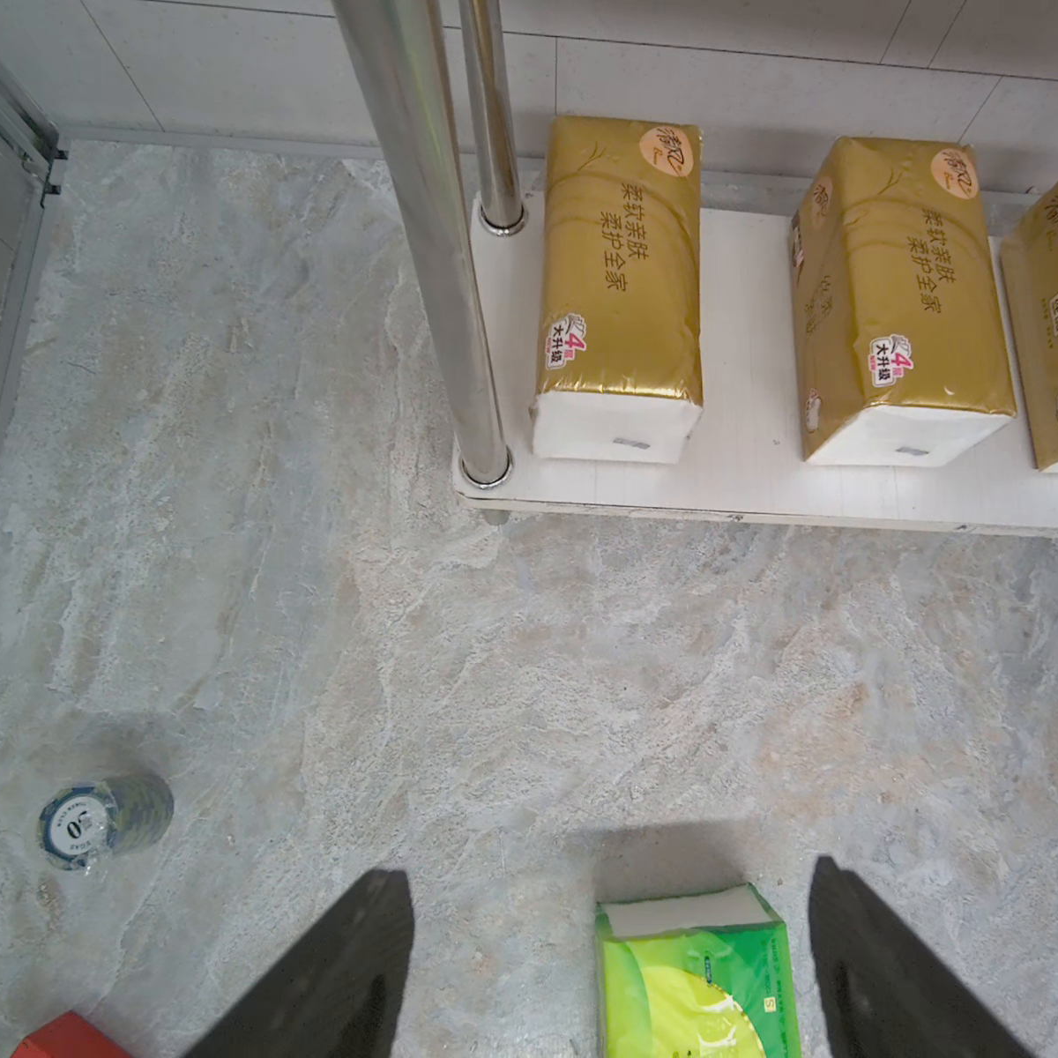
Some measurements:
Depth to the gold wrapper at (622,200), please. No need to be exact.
Roughly 29 cm
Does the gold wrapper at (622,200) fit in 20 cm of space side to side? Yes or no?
Yes
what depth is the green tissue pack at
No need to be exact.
Roughly 29 cm
